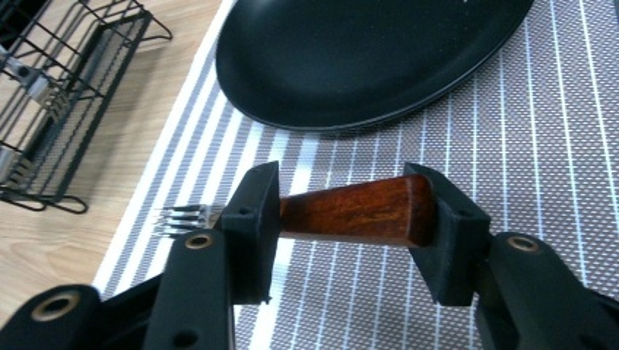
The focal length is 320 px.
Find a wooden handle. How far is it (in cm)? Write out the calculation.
Position in the image: (378, 212)
Edge pixels: (358, 184), (358, 241)
Apparent span = 241 − 184 = 57 px
True span ≈ 1.6 cm
Distance = focal length × true span ÷ apparent span = 320 × 1.6 ÷ 57 = 9.0 cm
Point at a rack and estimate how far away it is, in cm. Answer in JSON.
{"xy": [81, 60], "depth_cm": 32.6}
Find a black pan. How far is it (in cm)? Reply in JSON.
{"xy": [332, 64], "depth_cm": 21.4}
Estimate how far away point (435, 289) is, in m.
0.079
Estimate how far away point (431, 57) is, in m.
0.182
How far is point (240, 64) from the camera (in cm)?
23.7
